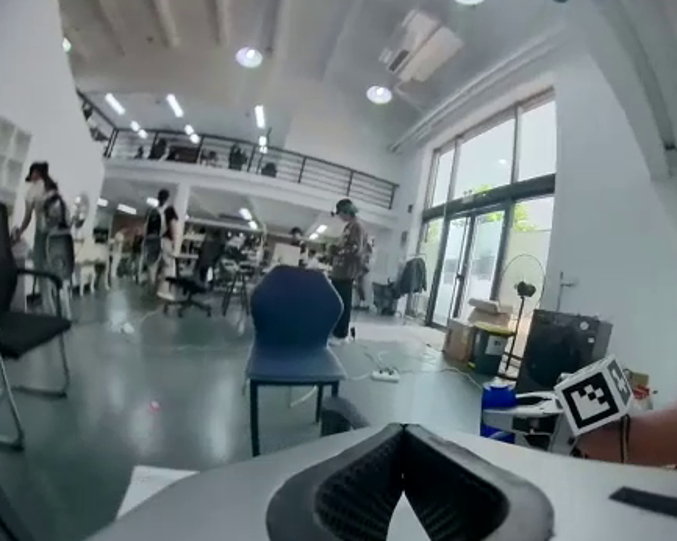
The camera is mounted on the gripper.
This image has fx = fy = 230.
Query: Identify the one closer to the camera: the spot at pixel (462, 305) or the spot at pixel (410, 444).
Result: The spot at pixel (410, 444)
Query: Judging by depth only, is the spot at pixel (411, 282) nearer to the viewer than the spot at pixel (380, 111)? Yes or no?
Result: Yes
Query: Can you tell if the spot at pixel (404, 399) is closer to the camera than the spot at pixel (501, 308)? Yes or no?
Result: Yes
Query: If I'm looking through this camera, how far away is the spot at pixel (405, 268)?
Result: 14.4 feet
